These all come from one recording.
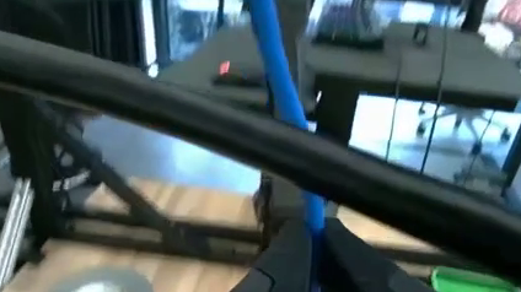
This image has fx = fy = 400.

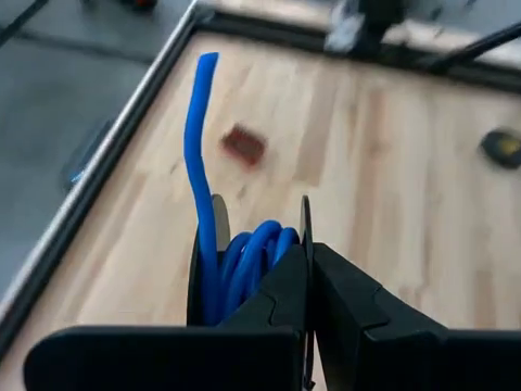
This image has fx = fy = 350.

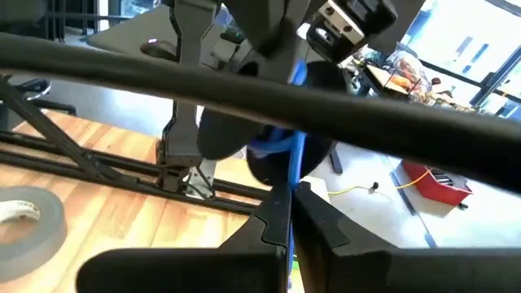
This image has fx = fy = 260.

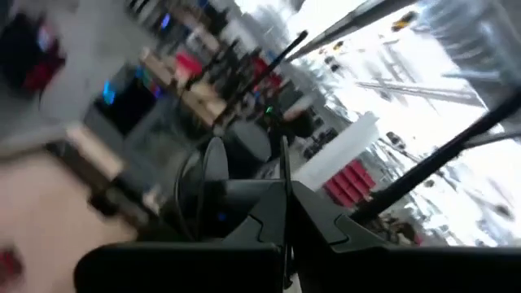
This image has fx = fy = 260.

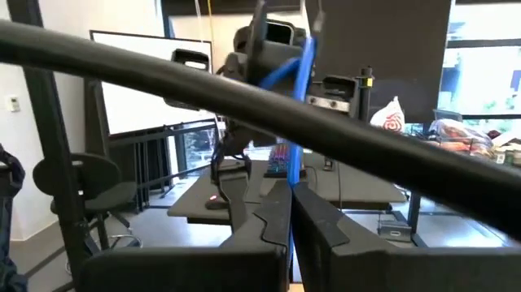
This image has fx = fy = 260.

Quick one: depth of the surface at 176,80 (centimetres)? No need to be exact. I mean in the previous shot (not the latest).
~216cm.
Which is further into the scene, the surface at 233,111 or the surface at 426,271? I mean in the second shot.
The surface at 233,111.
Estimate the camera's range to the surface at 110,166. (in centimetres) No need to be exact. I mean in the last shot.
~148cm.
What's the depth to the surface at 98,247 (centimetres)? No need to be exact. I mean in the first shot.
~60cm.
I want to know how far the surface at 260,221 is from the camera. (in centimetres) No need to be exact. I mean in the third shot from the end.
~7cm.
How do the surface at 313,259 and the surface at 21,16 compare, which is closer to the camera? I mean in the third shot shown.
The surface at 313,259.
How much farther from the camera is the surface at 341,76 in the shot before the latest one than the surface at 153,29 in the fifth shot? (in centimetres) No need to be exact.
251cm.
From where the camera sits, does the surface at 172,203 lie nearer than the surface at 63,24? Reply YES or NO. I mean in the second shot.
YES.
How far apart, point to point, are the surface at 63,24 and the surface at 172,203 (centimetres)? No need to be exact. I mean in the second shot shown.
~204cm.
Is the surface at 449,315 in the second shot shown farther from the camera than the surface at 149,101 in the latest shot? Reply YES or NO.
NO.
